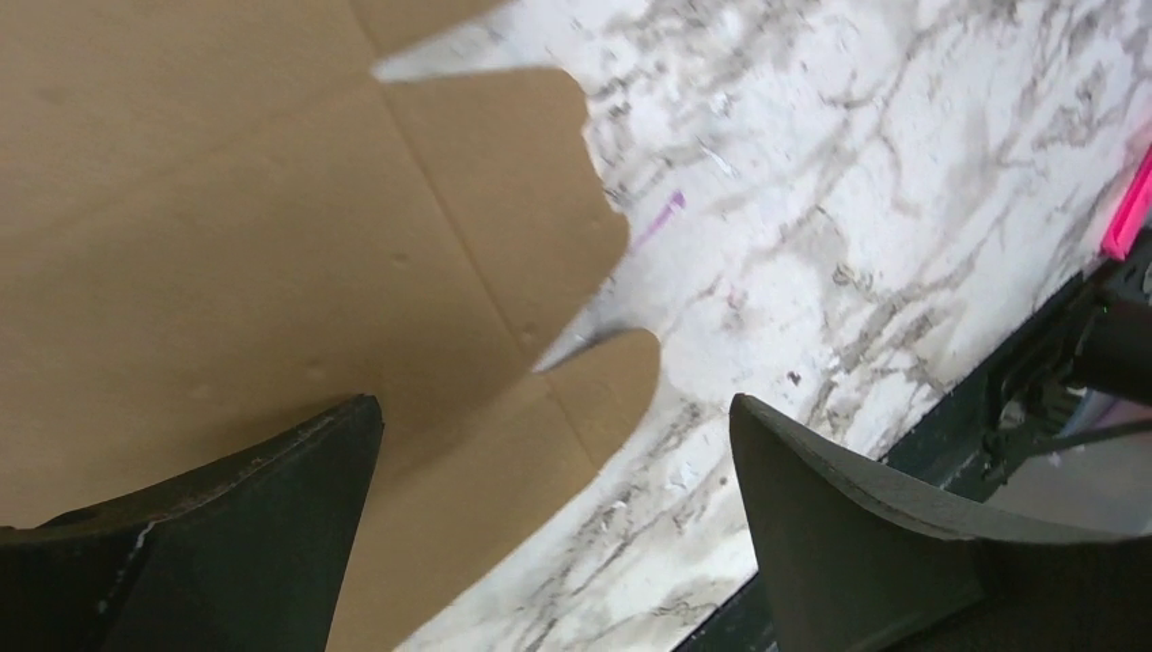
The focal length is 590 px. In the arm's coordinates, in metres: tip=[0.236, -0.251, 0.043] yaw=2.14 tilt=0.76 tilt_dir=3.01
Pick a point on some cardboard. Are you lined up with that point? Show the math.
Cardboard: pixel (302, 237)
Spot straight below the gripper: (502, 369)
Offset right in the image ~ -0.049 m
Offset up in the image ~ 0.044 m
Image right, in the arm's axes = (cos(yaw), sin(yaw)) = (cos(2.14), sin(2.14)) = (-0.539, 0.842)
Image up, in the arm's axes = (-sin(yaw), cos(yaw)) = (-0.842, -0.539)
Move = offset right * image right + offset up * image up = -0.049 * (-0.539, 0.842) + 0.044 * (-0.842, -0.539) = (-0.011, -0.065) m
New position = tip + move = (0.236, -0.251) + (-0.011, -0.065) = (0.225, -0.316) m
Length of the move = sqrt((-0.011)**2 + (-0.065)**2) = 0.066 m
Lined up (within 0.02 m)? 0.066 >= 0.02, so no
